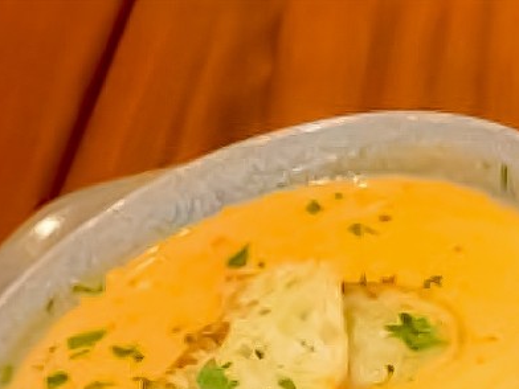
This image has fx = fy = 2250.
Query: What distance separates point [319, 81] from the chopped parsley garnish at [415, 332]? (Unit: m)
Result: 0.225 m
Query: What distance is the chopped parsley garnish at [415, 332] from the camera at? (Unit: m)
Result: 0.679 m
Query: what is distance of point [319, 81] to the camera
(Unit: m)
Result: 0.875 m
Query: Could you estimate how much farther point [331, 84] is from the camera than point [21, 334]? (Unit: m)
Result: 0.130 m
Query: What's the depth to point [367, 5]? (Unit: m)
Result: 0.898 m
Query: Based on this photo, what's the distance between point [21, 334] and point [331, 84]? (Unit: m)
Result: 0.196 m
